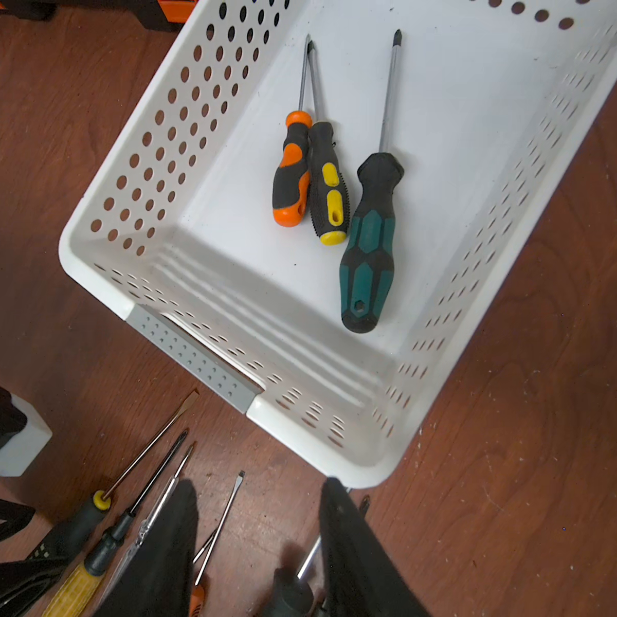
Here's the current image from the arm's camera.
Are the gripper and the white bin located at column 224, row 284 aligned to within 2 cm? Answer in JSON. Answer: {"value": false}
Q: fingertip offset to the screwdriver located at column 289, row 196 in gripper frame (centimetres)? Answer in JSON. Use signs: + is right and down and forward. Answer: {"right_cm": 2.3, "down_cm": -4.2, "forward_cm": 17.7}
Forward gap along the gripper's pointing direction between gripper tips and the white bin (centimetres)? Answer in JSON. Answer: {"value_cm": 17.7}
